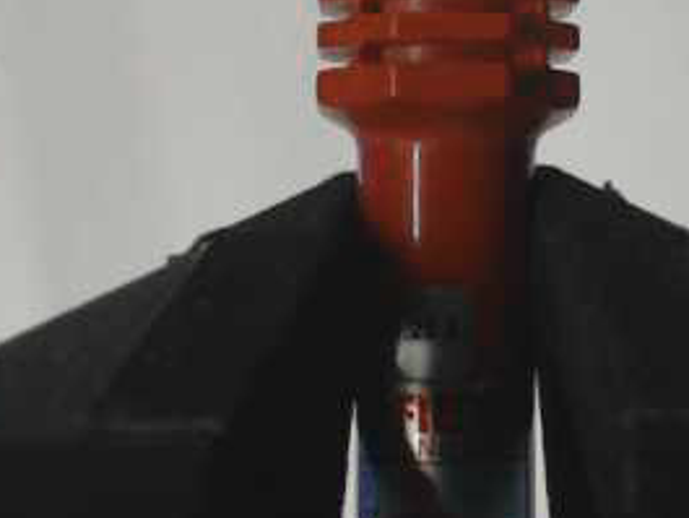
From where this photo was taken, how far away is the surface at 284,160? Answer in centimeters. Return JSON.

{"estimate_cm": 27.2}

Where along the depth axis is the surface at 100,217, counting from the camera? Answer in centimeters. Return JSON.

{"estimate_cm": 27.5}

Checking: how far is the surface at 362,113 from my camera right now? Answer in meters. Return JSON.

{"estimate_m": 0.150}

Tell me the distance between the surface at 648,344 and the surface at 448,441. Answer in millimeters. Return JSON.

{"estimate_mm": 52}

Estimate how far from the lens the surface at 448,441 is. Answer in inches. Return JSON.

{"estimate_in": 5.8}

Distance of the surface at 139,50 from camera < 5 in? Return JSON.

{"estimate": false}

